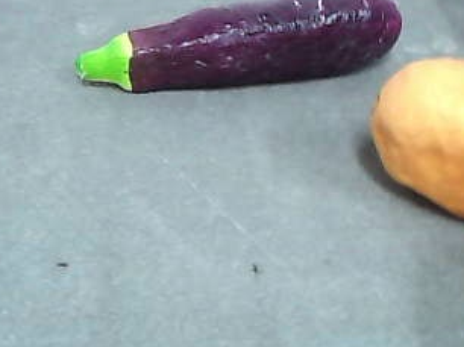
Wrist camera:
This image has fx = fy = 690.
How long is the eggplant in reality? Give it in mm.
=> About 170 millimetres
How wide is the eggplant, for grasping purposes? Give it in mm.
=> About 40 millimetres
